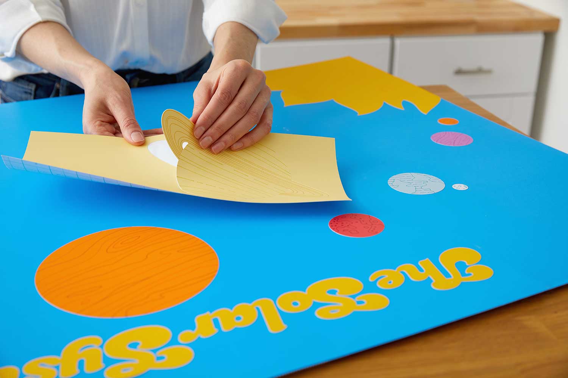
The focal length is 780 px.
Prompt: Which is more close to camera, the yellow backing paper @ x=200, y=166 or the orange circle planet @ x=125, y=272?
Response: The closer one is the orange circle planet.

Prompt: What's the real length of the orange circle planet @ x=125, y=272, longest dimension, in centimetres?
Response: It measures roughly 17.9cm.

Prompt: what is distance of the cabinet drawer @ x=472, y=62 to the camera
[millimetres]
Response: Somewhere near 2067mm.

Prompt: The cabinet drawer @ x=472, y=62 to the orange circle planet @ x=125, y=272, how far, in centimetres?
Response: The distance is about 152.2cm.

